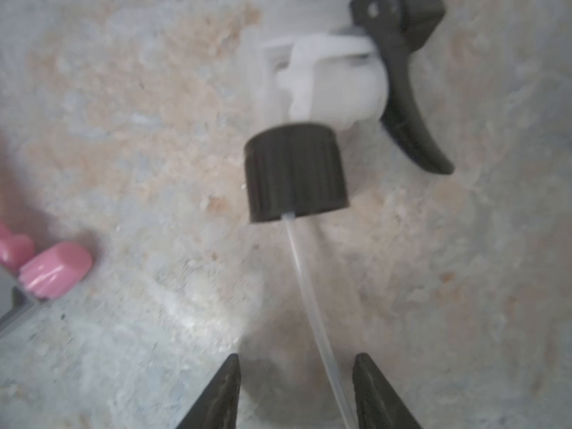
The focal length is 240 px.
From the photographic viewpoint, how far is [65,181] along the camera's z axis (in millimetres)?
103

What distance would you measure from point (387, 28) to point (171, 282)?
115 millimetres

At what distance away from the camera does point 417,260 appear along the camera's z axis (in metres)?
0.091

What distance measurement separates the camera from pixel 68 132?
0.102 meters

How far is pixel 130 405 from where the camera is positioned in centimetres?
10.2

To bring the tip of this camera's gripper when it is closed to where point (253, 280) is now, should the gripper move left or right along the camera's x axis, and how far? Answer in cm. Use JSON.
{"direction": "left", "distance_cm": 1.8}

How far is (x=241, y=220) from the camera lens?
3.81 inches

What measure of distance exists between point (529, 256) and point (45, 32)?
0.205m

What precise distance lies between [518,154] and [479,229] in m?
0.029

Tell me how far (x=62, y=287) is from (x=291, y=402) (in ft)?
0.319

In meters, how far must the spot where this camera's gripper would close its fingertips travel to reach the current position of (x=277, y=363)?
0.010

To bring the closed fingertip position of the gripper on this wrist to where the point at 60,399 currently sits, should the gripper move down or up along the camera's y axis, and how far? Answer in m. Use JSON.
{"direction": "down", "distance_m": 0.019}

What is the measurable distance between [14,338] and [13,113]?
0.289ft

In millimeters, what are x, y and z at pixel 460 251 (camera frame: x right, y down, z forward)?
(68, 14, 90)

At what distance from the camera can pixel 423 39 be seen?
8.5 cm

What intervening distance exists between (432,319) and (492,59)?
9.4cm

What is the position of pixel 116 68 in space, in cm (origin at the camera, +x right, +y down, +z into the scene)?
(-6.6, -5.3, 10.0)

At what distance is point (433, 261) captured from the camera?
9.1 cm

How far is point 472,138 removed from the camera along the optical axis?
89 mm

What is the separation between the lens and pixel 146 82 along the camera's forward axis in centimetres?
9.9

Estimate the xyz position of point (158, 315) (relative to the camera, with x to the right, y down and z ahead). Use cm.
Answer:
(-5.2, 3.9, 10.0)

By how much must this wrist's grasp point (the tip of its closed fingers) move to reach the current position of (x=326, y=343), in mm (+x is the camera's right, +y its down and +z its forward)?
(12, -7, 2)
